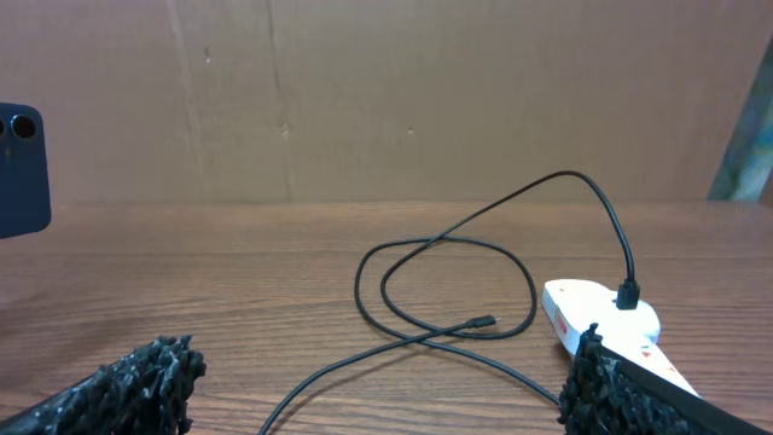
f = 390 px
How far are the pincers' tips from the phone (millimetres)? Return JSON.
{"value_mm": 250}

